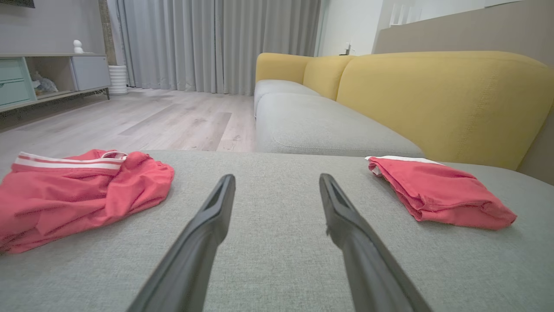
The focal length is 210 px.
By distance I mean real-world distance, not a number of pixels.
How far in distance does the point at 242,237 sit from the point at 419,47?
1.552 m

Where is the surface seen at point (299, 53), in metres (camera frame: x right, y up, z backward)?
(0.376, 1.865, -3.499)

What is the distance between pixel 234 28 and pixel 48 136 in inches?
111.50

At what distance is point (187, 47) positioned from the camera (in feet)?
10.675

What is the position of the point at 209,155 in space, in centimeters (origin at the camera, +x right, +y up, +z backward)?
(-14.0, 2.0, -44.0)

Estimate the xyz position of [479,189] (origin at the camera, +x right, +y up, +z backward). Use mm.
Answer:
(293, -34, -294)

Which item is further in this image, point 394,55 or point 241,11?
point 241,11

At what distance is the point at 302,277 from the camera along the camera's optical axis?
201mm

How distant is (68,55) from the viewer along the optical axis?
1.806 m

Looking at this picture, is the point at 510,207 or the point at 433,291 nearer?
the point at 433,291

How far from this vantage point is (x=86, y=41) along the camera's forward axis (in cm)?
237.3

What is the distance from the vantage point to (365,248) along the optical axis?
0.066m

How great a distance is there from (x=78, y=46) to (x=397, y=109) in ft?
10.124

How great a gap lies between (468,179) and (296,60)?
107.32 inches

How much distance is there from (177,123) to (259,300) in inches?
76.11

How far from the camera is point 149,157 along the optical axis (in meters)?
0.338

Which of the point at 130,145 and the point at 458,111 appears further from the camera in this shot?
the point at 130,145

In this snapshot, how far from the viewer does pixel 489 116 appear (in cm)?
61.0

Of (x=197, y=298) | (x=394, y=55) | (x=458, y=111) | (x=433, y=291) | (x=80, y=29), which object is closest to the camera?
(x=197, y=298)

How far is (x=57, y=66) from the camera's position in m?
1.844

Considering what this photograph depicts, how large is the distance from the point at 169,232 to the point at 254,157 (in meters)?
0.247

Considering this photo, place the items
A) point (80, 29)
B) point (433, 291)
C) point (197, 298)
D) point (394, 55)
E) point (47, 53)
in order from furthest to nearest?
point (80, 29), point (47, 53), point (394, 55), point (433, 291), point (197, 298)

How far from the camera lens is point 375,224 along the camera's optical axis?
269mm
